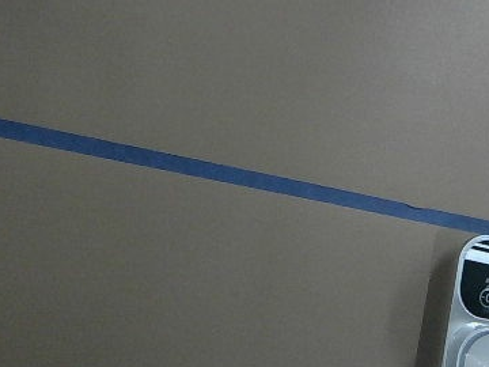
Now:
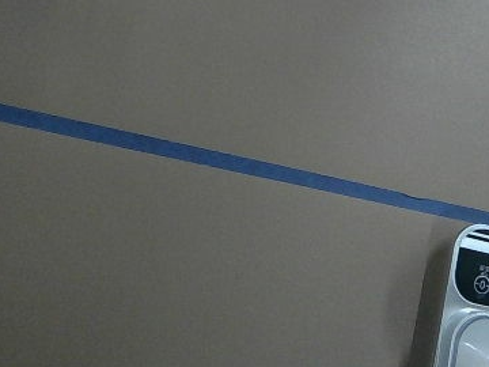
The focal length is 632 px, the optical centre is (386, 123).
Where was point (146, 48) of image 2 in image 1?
[137, 55]
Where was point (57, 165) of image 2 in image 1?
[45, 179]
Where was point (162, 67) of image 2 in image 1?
[154, 75]
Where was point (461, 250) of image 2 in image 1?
[466, 263]
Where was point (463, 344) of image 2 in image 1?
[470, 360]
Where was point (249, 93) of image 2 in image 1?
[245, 101]
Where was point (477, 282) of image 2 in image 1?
[483, 295]
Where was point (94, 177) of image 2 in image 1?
[83, 191]
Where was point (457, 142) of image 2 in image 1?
[460, 149]
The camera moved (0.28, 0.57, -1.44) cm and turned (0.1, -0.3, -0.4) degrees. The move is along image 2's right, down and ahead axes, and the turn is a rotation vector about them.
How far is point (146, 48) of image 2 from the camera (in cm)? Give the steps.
Match in image 1: (137, 55)
Lens distortion: small
With the camera's turn undone = (137, 55) rotated by (-0.1, 0.3, 0.4) degrees = (141, 55)
Disparity in y = 55 - 48 = 7 px, too small to triangulate
Depth ≈ 38.5 cm
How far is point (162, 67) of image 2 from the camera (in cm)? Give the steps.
Match in image 1: (154, 75)
Lens distortion: small
With the camera's turn undone = (154, 75) rotated by (-0.1, 0.3, 0.4) degrees = (158, 75)
Disparity in y = 75 - 67 = 8 px, too small to triangulate
Depth ≈ 38.7 cm
